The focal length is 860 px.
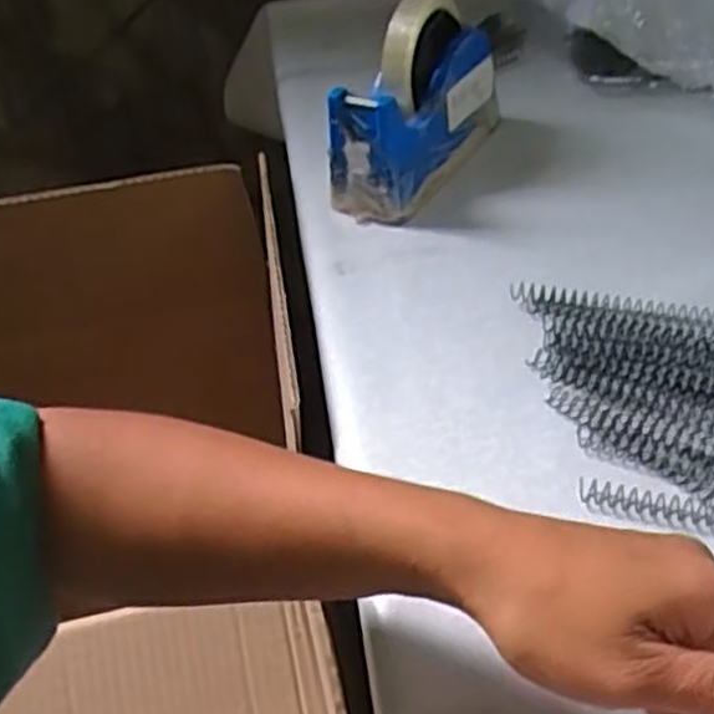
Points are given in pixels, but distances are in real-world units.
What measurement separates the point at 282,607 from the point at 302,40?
2.061 feet

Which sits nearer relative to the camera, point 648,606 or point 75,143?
point 648,606

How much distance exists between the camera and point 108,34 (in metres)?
0.914

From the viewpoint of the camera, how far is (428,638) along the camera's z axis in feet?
1.210

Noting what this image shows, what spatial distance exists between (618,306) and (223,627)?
30.7 cm

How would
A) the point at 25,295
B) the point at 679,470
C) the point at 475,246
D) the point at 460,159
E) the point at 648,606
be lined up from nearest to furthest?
the point at 648,606 < the point at 679,470 < the point at 475,246 < the point at 460,159 < the point at 25,295

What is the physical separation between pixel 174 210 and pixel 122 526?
14.63 inches

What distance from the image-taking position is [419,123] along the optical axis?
589mm

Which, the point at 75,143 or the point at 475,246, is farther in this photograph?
the point at 75,143

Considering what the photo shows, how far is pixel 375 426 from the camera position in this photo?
46.6 cm

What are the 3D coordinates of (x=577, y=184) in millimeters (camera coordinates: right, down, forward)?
(162, -126, 615)

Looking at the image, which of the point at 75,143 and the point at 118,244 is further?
the point at 75,143

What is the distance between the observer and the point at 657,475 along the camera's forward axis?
0.414m

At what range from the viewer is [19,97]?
102.3 cm

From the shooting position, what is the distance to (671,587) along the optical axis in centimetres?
26.1

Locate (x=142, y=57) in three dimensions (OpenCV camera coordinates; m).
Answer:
(-0.231, -0.326, 0.958)

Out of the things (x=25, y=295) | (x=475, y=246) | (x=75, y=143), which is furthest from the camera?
(x=75, y=143)

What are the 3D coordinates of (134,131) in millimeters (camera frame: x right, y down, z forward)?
(-266, -274, 1069)

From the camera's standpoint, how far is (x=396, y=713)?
35.3cm

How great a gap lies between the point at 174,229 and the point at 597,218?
318 mm

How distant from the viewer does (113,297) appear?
27.97 inches

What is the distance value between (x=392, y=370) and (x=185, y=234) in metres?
0.263

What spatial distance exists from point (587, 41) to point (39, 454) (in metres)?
0.556
